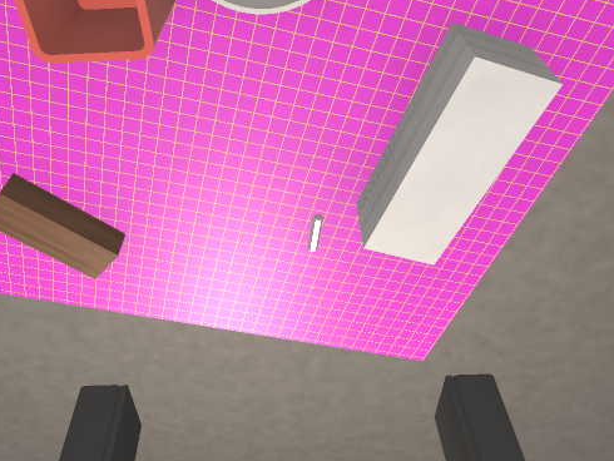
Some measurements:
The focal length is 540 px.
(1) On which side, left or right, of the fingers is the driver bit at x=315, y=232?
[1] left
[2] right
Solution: 2
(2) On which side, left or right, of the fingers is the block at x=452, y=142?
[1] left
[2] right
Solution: 2
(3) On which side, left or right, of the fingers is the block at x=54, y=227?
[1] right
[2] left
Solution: 2
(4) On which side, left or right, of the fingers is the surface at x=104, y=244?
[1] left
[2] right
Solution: 1
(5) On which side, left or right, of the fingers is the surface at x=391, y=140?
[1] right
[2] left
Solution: 1
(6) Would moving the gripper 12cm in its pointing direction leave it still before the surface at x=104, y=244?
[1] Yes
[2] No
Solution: 1
